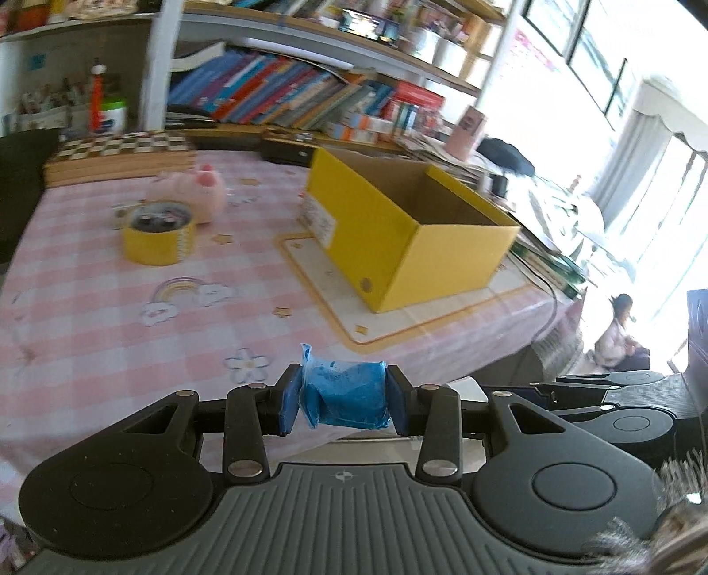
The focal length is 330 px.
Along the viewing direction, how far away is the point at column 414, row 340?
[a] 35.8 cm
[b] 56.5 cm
a
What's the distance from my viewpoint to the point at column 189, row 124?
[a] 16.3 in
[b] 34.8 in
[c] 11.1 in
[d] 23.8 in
d
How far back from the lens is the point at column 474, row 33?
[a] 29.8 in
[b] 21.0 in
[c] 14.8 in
a
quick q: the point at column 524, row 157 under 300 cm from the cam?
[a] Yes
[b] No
a
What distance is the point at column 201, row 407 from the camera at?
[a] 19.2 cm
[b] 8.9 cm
b
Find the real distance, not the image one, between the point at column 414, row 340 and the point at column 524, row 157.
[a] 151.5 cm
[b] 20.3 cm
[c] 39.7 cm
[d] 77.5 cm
a
